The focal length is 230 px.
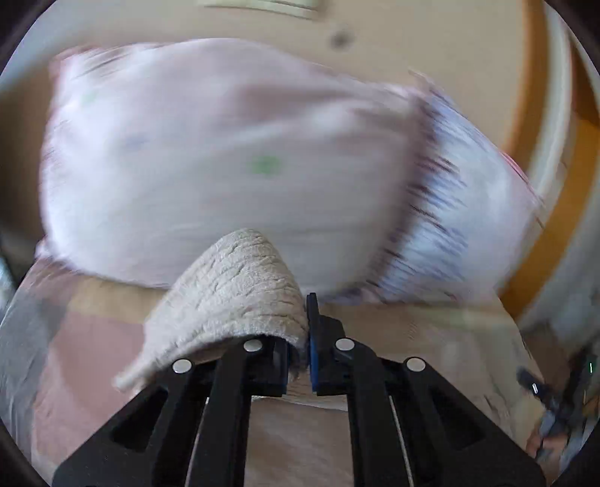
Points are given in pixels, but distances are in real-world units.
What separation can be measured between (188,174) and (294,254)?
15.6cm

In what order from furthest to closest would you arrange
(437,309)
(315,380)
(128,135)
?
(437,309), (128,135), (315,380)

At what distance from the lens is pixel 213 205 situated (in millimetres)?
212

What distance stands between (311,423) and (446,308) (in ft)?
1.286

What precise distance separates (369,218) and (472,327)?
1.266 feet

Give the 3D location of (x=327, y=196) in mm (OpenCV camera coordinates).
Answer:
(32, -53, 244)

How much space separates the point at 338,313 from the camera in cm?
34.1

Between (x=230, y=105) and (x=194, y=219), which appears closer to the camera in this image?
(x=230, y=105)

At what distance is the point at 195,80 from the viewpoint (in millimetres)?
152

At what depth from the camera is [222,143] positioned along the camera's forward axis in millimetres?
178

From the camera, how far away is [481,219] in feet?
1.054

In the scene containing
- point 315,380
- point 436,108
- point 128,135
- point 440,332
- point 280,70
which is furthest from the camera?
point 440,332

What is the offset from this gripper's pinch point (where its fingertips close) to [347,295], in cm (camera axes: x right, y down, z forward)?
(8.3, 4.7, 24.1)

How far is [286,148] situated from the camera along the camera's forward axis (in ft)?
0.646

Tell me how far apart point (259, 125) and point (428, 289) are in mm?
403

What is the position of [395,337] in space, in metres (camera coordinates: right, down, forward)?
(0.157, 0.149, 0.331)

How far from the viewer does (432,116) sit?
289mm

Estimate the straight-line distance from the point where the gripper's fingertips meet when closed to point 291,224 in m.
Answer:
0.139

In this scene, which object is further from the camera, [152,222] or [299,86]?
[152,222]

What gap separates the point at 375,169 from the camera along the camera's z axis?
9.42 inches

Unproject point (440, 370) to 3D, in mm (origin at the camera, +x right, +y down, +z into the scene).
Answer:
(235, 206, 287)

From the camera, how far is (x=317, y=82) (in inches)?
7.31

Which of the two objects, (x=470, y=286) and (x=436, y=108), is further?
(x=470, y=286)

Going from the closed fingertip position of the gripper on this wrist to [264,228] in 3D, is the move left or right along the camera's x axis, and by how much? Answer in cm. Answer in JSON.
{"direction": "left", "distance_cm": 3.6}

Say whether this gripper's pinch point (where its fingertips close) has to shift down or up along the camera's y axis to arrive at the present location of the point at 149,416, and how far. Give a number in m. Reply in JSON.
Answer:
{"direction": "down", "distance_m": 0.019}

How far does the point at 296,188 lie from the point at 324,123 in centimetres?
7.1

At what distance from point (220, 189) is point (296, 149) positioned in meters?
0.079
